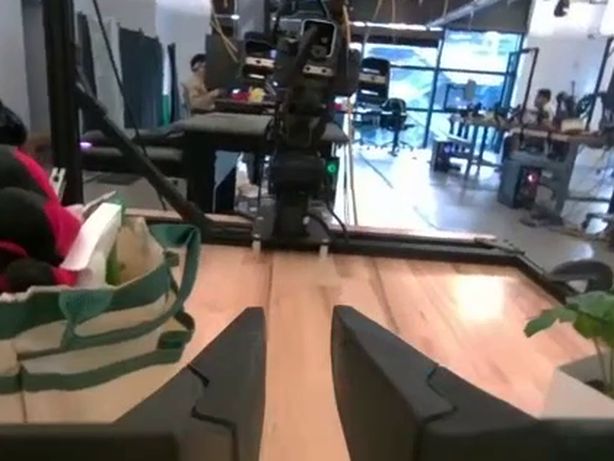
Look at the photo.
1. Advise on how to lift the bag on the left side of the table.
Grip it by its handles and lift it slowly and upright so that the things inside don't fall out.
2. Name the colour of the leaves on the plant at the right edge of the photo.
The leaves are green.
3. Estimate the camera's range to the spot at pixel (x=283, y=48). Round it.
Maybe 0.6 m.
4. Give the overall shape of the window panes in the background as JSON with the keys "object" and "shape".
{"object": "window panes", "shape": "rectangular"}
5. When you look at this picture and think about how far things are from the camera, which would you say is nearer, the spot at (x=94, y=235) or the spot at pixel (x=159, y=13)?
The spot at (x=94, y=235) is closer.
6. Estimate how far from the lens the spot at pixel (x=458, y=18) is. Round it.
Depth: 5.3 m.
